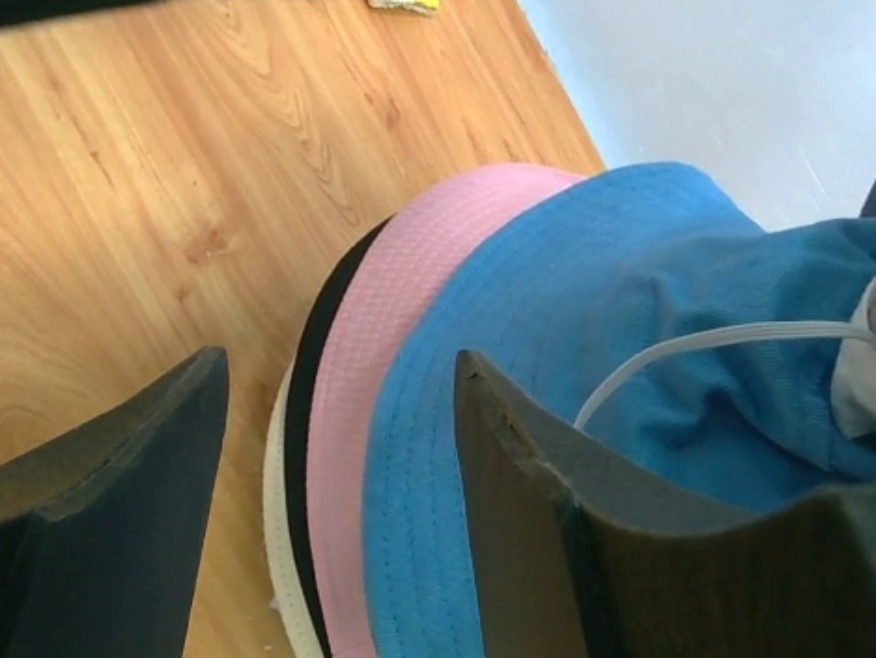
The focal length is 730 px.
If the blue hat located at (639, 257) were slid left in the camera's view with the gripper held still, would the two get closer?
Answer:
yes
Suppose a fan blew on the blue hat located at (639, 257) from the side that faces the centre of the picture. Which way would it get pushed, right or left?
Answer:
right
